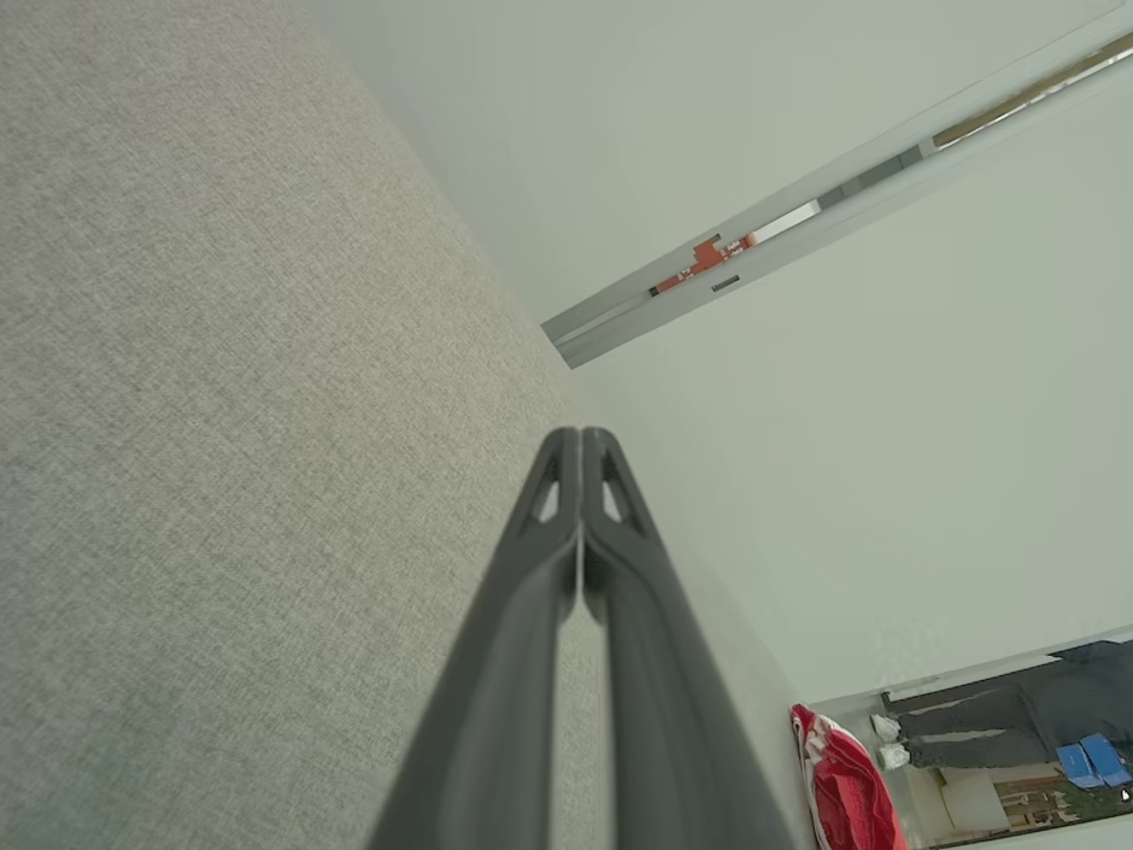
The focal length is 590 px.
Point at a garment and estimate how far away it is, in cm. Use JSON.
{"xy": [850, 797], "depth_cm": 50.7}
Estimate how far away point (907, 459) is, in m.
0.854
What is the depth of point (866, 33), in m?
0.590
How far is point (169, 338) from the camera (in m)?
0.185
